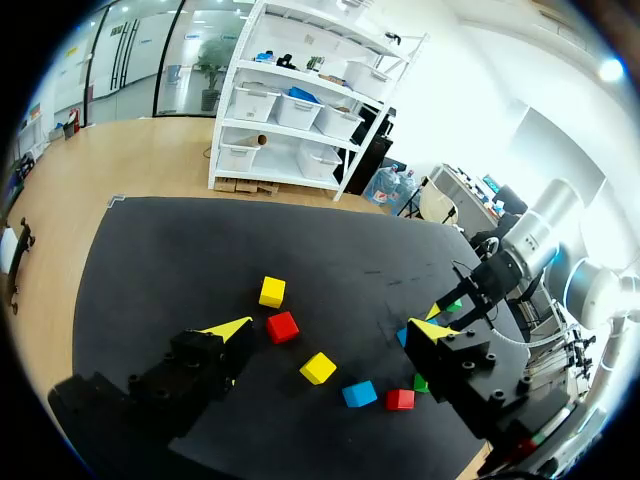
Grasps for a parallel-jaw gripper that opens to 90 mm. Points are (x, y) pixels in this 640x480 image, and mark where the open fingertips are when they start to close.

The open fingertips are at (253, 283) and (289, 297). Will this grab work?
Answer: Yes

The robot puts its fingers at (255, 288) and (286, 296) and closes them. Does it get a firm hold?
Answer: Yes

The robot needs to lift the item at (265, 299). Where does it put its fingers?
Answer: [[253, 291], [287, 300]]

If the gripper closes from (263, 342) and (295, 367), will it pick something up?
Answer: No

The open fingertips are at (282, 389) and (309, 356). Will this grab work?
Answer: No

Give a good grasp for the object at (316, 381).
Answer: [[300, 355], [328, 383]]

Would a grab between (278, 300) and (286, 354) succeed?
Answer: No

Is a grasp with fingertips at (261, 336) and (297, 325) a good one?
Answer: Yes

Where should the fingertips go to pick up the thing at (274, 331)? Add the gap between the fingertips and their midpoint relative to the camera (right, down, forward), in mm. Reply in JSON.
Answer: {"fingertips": [[259, 338], [298, 322]], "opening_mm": 61, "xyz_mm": [-66, 114, 258]}

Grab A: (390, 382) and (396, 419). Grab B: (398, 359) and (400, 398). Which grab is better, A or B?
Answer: A

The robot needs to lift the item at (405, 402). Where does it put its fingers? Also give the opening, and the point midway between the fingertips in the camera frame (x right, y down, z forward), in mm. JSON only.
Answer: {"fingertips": [[387, 421], [406, 384]], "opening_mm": 72, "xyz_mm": [102, 237, 239]}

